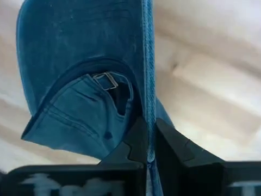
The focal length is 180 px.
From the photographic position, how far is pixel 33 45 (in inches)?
8.21

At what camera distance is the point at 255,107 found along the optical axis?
7.80 inches

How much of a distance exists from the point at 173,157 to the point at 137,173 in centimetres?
3.3

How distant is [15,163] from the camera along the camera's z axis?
300 millimetres

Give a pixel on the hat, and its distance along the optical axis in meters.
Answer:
(148, 111), 0.101 meters

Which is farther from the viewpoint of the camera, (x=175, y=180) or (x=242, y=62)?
(x=242, y=62)

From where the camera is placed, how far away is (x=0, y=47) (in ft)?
0.755

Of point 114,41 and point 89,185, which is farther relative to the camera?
point 114,41

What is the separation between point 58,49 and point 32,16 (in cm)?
4.5

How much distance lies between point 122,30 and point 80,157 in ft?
0.630

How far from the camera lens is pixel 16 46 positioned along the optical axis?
0.740 feet

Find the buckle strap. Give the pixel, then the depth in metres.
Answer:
(106, 80), 0.201 metres

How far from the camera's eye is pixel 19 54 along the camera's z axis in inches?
8.65

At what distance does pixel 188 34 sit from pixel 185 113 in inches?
3.59

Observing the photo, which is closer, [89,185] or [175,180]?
[89,185]

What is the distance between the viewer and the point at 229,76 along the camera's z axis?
7.55 inches

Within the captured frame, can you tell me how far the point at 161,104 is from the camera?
218mm

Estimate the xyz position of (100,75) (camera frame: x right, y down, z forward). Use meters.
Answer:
(-0.034, -0.025, 0.201)

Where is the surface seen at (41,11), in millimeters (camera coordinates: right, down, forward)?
(-98, -95, 197)
